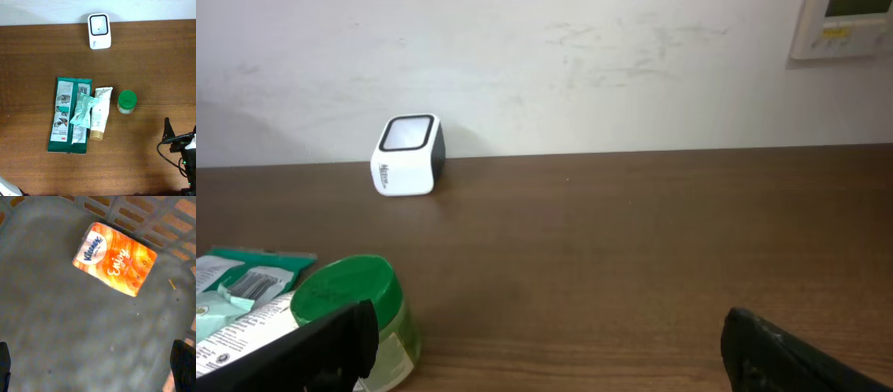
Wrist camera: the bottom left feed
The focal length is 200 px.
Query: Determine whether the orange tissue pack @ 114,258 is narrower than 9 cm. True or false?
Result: True.
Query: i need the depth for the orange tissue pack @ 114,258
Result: About 25.7 cm.
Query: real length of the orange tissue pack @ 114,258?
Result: About 9.4 cm.
